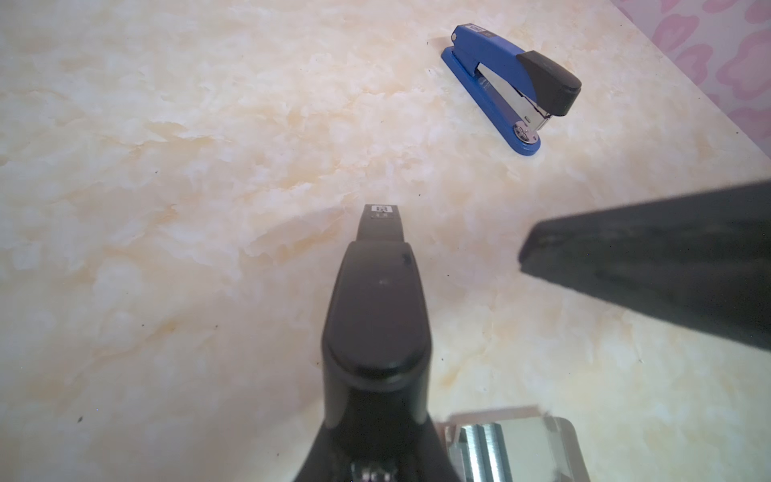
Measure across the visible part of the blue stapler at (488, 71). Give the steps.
Physical span: about 13.3 cm
Edge pixels: (453, 45), (550, 117)
Span in the image = sqrt((550 - 453)^2 + (117 - 45)^2) = 121 px
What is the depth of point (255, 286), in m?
0.18
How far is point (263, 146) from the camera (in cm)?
22.4
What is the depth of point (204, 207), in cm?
19.5
